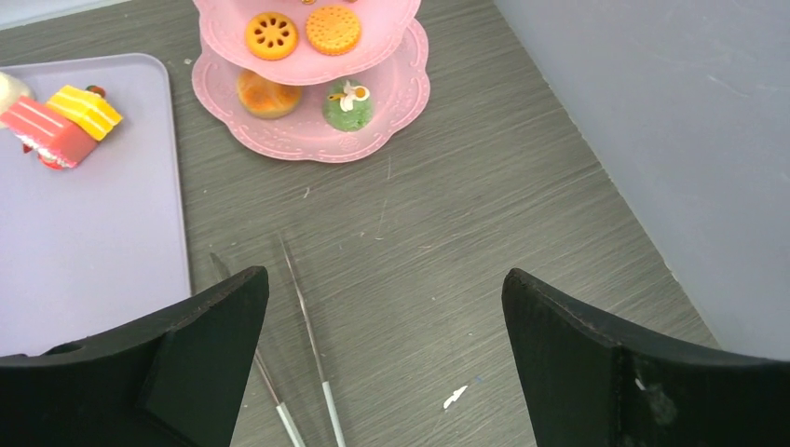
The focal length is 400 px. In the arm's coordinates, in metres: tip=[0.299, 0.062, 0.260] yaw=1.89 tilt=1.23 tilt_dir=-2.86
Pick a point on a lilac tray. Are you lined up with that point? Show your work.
Lilac tray: at (93, 251)
Spot straight below the gripper: (363, 338)
Error right in the image ≈ -0.255 m
Error up in the image ≈ 0.077 m
Image right, in the arm's axes = (cos(yaw), sin(yaw)) = (cos(1.89), sin(1.89)) = (-0.314, 0.949)
Image up, in the arm's axes = (-sin(yaw), cos(yaw)) = (-0.949, -0.314)
Move = error right × image right + error up × image up = -0.255 × (-0.314, 0.949) + 0.077 × (-0.949, -0.314) = (0.007, -0.266) m
Goal = tip + move = (0.299, 0.062) + (0.007, -0.266) = (0.306, -0.204) m
Length of the move = √(0.007² + (-0.266)²) = 0.266 m
Lined up (within 0.02 m)? 0.266 ≥ 0.02, so no
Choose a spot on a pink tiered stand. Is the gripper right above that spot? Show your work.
Pink tiered stand: at (306, 140)
Spot straight below the gripper: (363, 338)
Error right in the image ≈ -0.064 m
Error up in the image ≈ 0.203 m
Image right, in the arm's axes = (cos(yaw), sin(yaw)) = (cos(1.89), sin(1.89)) = (-0.314, 0.949)
Image up, in the arm's axes = (-sin(yaw), cos(yaw)) = (-0.949, -0.314)
Move = error right × image right + error up × image up = -0.064 × (-0.314, 0.949) + 0.203 × (-0.949, -0.314) = (-0.173, -0.124) m
Goal = tip + move = (0.299, 0.062) + (-0.173, -0.124) = (0.126, -0.062) m
Length of the move = √((-0.173)² + (-0.124)²) = 0.213 m
Lined up (within 0.02 m)? 0.213 ≥ 0.02, so no
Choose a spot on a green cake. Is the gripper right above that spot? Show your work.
Green cake: at (347, 104)
Spot straight below the gripper: (363, 338)
Error right in the image ≈ -0.022 m
Error up in the image ≈ 0.230 m
Image right, in the arm's axes = (cos(yaw), sin(yaw)) = (cos(1.89), sin(1.89)) = (-0.314, 0.949)
Image up, in the arm's axes = (-sin(yaw), cos(yaw)) = (-0.949, -0.314)
Move = error right × image right + error up × image up = -0.022 × (-0.314, 0.949) + 0.230 × (-0.949, -0.314) = (-0.211, -0.093) m
Goal = tip + move = (0.299, 0.062) + (-0.211, -0.093) = (0.088, -0.031) m
Length of the move = √((-0.211)² + (-0.093)²) = 0.231 m
Lined up (within 0.02 m)? 0.231 ≥ 0.02, so no
